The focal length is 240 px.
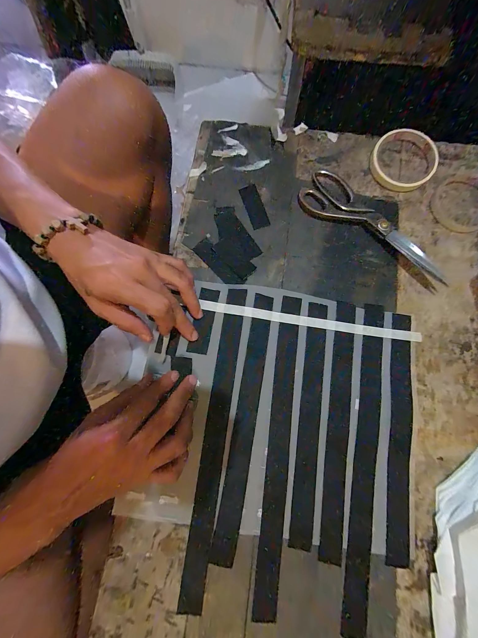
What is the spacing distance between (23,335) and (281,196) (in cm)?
36.5

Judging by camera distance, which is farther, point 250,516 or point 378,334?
point 378,334

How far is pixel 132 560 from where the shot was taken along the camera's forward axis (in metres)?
0.261

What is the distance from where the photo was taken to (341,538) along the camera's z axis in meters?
0.267

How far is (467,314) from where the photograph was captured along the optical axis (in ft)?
1.009

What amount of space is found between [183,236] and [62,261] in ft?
0.470

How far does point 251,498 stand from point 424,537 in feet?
0.640

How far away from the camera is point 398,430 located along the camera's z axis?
28.8 cm

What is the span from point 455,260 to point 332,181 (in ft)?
0.662

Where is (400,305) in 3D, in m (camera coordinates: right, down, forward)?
(0.216, -0.019, 0.312)

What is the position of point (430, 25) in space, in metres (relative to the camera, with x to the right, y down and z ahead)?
(0.265, -0.407, 0.314)

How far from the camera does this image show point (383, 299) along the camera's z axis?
0.312 meters

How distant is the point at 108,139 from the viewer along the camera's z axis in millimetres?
343

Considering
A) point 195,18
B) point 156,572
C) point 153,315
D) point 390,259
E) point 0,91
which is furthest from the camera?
point 195,18

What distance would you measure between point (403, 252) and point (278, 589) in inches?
16.53

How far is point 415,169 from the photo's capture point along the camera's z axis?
13.36 inches

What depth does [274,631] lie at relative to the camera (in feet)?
0.822

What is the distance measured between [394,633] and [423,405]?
23.0cm

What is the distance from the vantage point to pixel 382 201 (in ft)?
1.105

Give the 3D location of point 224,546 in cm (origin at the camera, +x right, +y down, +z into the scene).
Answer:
(-1.4, 24.1, 26.2)

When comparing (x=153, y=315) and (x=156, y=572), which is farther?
(x=156, y=572)

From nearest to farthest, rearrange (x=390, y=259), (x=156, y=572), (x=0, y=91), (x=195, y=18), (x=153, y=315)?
(x=153, y=315), (x=156, y=572), (x=390, y=259), (x=0, y=91), (x=195, y=18)

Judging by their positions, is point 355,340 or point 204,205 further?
point 204,205
